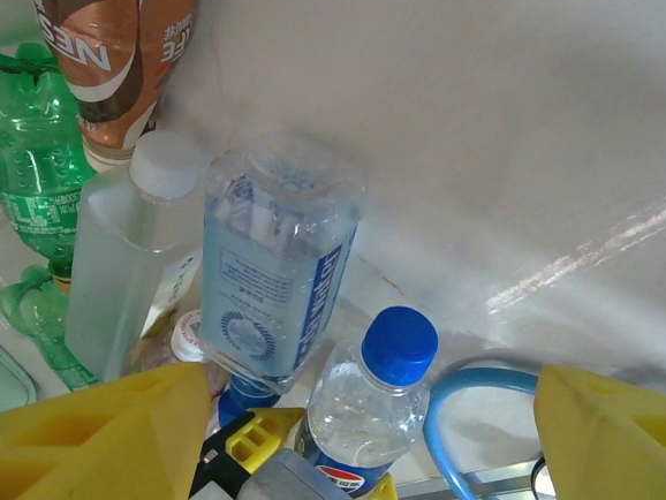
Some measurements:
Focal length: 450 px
If the left and right halves of the photo were swapped, would the white cap at (165, 165) end up in the left half?
=> no
If the white cap at (165, 165) is going to bump into the green bottle at (44, 168) by moving sideways, it has to move which way in the picture, right or left?
=> left
If the image were flipped top to bottom before planning, on which side, right or left, would the green bottle at (44, 168) appear?
=> left
